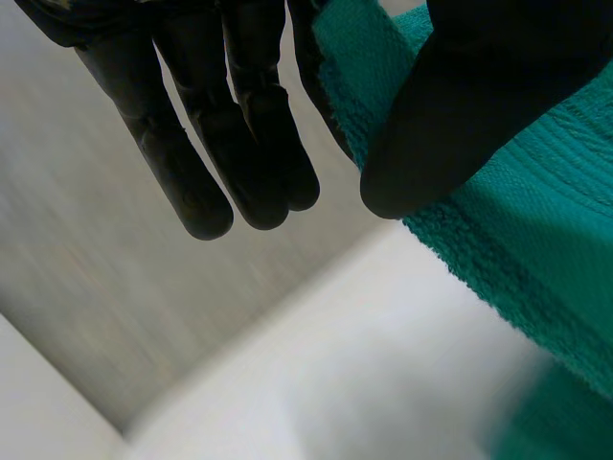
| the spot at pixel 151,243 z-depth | 48.8cm |
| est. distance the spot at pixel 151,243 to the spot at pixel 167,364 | 16.5cm |
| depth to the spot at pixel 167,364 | 50.5cm |
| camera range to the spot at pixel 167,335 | 50.2cm |
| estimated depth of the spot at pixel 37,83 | 44.7cm |
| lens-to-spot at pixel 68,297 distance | 47.4cm |
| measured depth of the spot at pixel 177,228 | 49.3cm |
